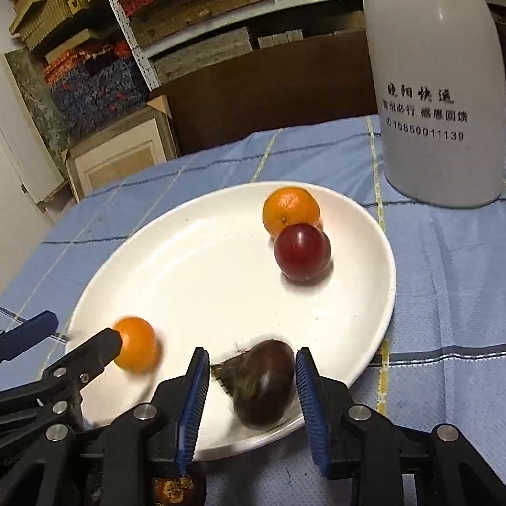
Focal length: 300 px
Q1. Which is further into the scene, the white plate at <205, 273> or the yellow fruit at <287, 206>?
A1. The white plate

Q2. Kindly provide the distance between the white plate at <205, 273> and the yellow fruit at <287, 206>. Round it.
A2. 4 inches

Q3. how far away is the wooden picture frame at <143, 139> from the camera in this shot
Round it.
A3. 41 inches

